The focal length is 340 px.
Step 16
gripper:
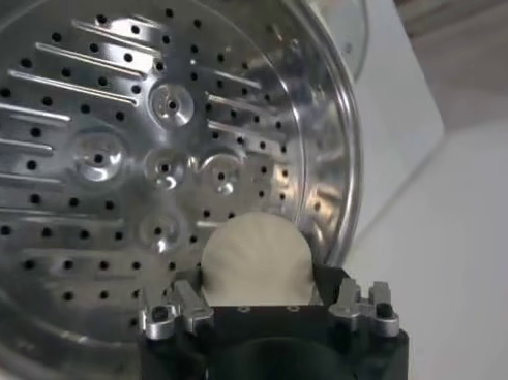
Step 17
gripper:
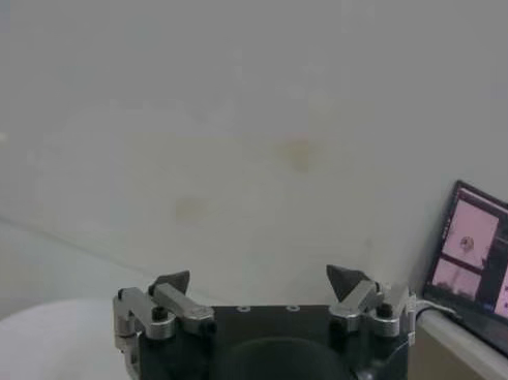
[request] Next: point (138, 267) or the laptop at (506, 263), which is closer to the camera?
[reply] point (138, 267)
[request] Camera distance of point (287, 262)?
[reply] around 67.2 cm
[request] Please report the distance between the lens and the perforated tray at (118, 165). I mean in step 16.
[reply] around 25.8 cm
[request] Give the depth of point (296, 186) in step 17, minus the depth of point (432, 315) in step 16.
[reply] 23.8 cm
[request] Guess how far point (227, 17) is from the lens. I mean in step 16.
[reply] around 30.0 cm
